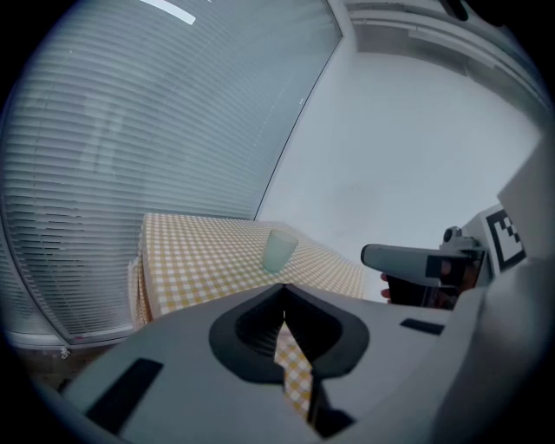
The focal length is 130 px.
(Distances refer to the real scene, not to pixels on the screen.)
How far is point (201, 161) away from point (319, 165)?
63.2 centimetres

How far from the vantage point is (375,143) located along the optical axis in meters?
0.539

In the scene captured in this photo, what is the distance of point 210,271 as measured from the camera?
0.241 m

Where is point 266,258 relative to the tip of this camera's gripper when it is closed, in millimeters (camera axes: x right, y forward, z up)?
(-38, 212, -42)

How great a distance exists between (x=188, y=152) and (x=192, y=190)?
136mm

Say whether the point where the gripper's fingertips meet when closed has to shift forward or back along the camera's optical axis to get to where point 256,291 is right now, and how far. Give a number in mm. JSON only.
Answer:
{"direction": "back", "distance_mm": 20}

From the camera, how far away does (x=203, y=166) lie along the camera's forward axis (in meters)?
0.416

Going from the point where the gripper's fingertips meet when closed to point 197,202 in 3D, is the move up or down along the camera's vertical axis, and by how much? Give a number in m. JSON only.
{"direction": "up", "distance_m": 0.127}

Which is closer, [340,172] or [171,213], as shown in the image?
[171,213]

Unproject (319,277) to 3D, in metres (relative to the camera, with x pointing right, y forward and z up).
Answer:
(0.133, 0.395, -0.184)

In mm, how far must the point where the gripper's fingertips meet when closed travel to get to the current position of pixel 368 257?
86

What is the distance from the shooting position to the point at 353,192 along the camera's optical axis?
64.2cm

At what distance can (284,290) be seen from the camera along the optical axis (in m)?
0.097

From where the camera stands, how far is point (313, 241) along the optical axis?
31.13 inches

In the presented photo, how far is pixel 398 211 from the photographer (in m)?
0.524

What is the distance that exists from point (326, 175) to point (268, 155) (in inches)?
13.99

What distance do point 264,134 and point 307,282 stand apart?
0.620 meters

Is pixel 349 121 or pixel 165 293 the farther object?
pixel 349 121

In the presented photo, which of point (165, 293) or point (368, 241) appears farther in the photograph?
point (368, 241)

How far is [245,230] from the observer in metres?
0.536

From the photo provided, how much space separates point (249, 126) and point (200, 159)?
24.3 centimetres

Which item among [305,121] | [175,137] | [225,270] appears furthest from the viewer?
[305,121]

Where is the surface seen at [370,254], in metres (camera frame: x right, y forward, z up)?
(0.094, 0.115, -0.034)

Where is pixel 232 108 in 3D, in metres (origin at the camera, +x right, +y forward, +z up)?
(-0.168, 0.378, 0.413)

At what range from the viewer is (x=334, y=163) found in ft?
2.236

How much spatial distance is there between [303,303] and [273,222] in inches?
30.40

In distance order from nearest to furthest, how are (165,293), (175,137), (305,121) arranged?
1. (165,293)
2. (175,137)
3. (305,121)
